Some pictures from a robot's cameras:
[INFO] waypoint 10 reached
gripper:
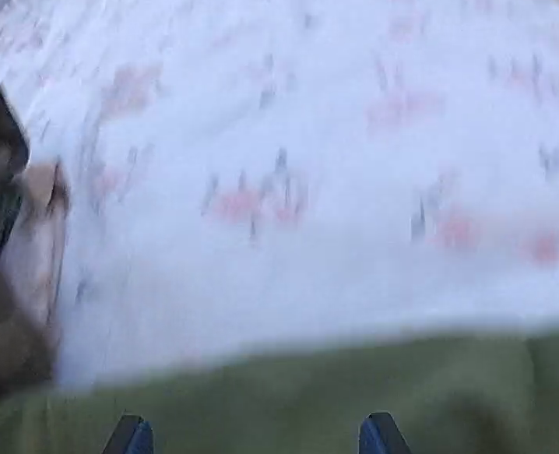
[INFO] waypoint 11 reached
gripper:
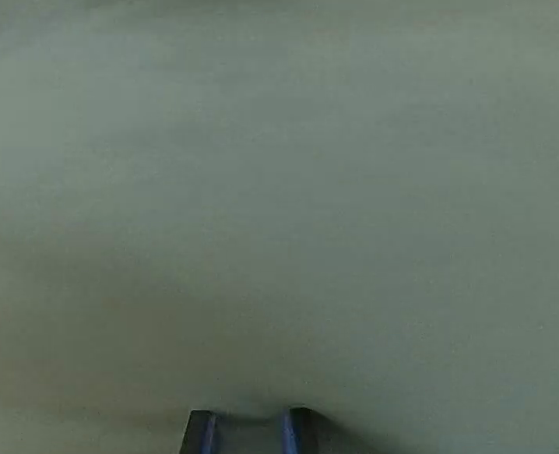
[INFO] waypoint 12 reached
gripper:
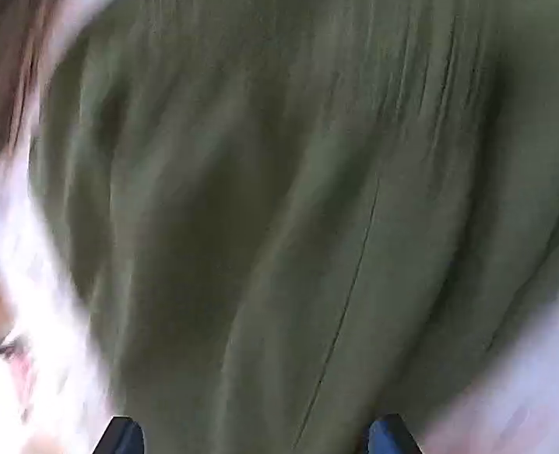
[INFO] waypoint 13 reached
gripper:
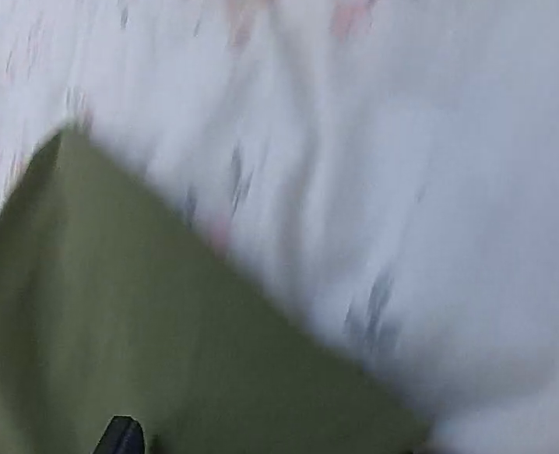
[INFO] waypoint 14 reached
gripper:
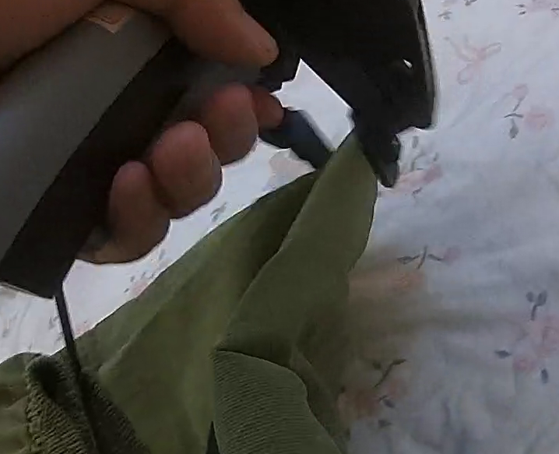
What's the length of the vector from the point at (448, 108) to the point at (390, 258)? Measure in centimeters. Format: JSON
{"answer_cm": 12.9}
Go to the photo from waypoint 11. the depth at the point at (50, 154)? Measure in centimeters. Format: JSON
{"answer_cm": 10.2}
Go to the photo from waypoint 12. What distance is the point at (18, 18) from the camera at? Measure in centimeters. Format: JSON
{"answer_cm": 49.1}
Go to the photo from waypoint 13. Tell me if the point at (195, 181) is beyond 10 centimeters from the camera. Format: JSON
{"answer": true}
